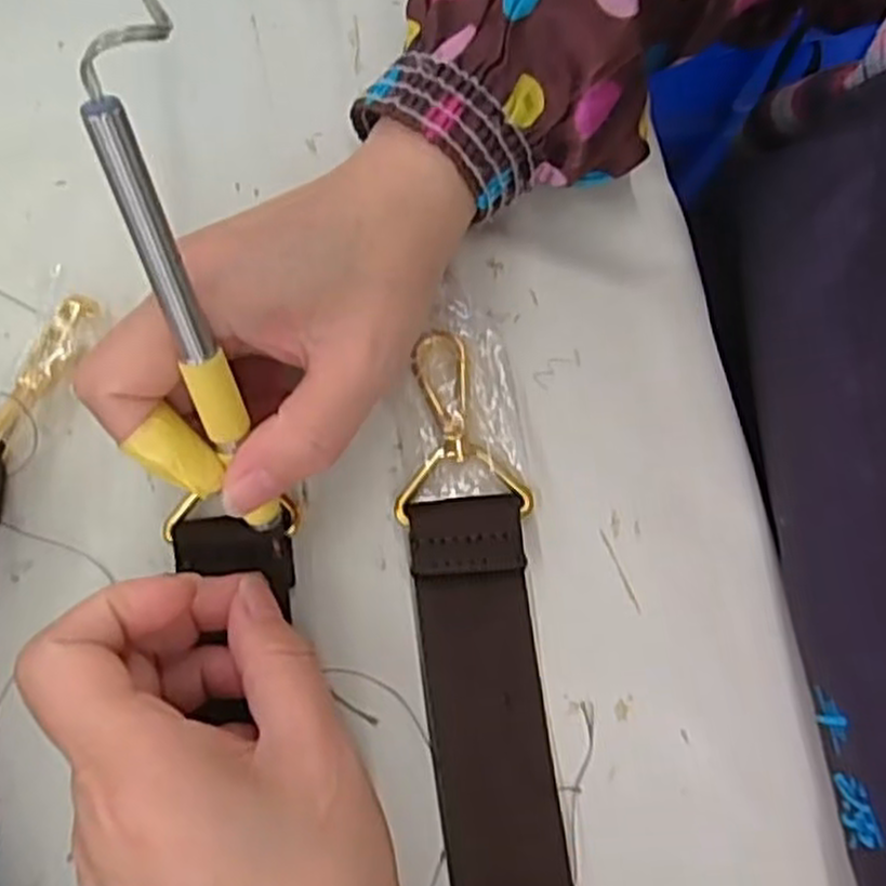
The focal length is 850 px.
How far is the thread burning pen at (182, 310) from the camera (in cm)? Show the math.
Opposite edges: (98, 98), (269, 528)
Physical span parallel to the image plane ≈ 11.5 cm
Apparent span = sqrt((269 - 98)^2 + (528 - 98)^2) = 463 px
Depth = focal length * physical span / apparent span = 850 * 11.5 / 463 = 21.1 cm
